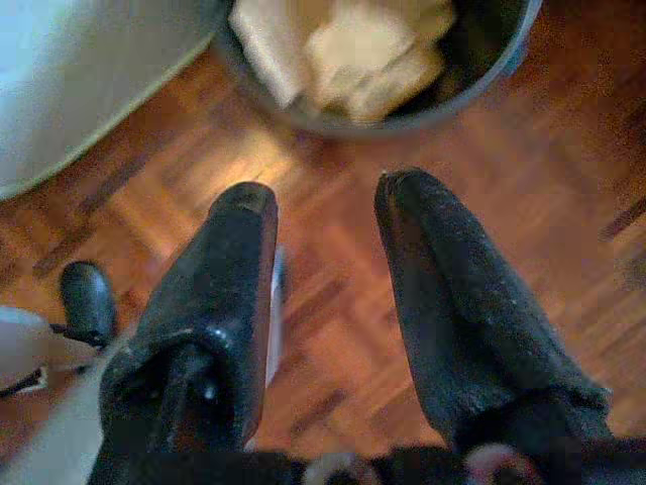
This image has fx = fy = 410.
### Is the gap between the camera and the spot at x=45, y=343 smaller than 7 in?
No

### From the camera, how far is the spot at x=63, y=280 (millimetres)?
About 572 mm

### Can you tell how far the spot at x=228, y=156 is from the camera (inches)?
About 23.2 in

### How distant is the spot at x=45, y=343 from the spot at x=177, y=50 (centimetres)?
About 38.4 cm

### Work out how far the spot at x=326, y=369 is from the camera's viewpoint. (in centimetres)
About 61.8 cm

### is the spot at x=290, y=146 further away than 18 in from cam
Yes

